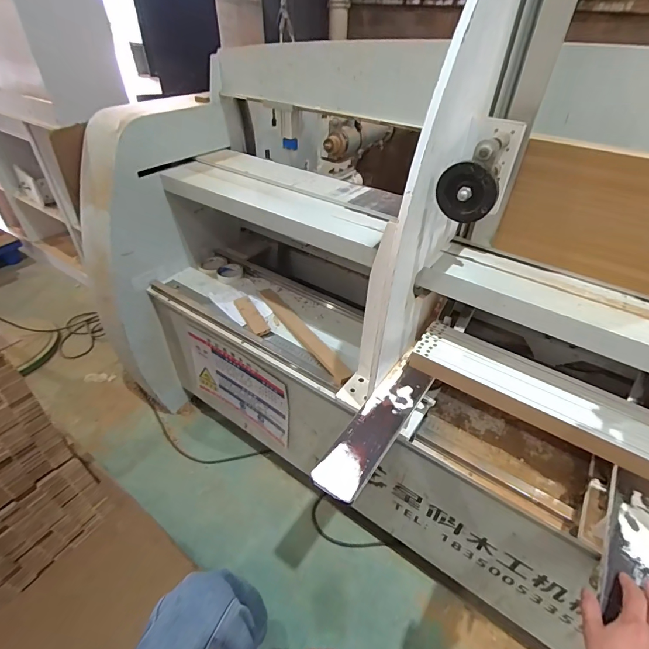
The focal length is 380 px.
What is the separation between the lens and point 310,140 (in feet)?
4.295

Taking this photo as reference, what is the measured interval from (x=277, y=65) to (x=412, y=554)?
1.338 m

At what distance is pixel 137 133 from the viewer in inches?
35.79

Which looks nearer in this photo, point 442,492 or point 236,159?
point 442,492

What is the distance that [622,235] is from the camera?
0.605m

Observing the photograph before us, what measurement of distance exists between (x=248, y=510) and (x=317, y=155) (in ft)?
3.925

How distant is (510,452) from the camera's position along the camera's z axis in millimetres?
738

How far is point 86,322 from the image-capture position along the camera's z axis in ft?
5.689

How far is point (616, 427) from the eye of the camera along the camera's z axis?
1.976 ft

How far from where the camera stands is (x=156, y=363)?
1262 millimetres

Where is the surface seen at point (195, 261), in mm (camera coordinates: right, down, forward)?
(-412, -201, 1202)

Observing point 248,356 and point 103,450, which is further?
point 103,450

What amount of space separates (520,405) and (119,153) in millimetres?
1030

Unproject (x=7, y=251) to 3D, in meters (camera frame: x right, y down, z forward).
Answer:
(-1.752, -0.406, 2.082)

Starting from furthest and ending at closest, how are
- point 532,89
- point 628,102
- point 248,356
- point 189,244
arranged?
point 189,244 > point 248,356 > point 628,102 > point 532,89

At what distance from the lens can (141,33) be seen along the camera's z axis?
187.6 centimetres

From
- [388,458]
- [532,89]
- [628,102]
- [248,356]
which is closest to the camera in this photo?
[532,89]

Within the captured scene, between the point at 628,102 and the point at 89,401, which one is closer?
the point at 628,102

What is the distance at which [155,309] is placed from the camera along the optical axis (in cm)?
115.6

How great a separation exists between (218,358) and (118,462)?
530mm

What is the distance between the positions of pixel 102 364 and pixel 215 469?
28.35 inches

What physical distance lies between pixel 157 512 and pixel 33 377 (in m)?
0.842

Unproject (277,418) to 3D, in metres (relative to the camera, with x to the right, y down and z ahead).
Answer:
(-0.134, 0.269, 1.073)
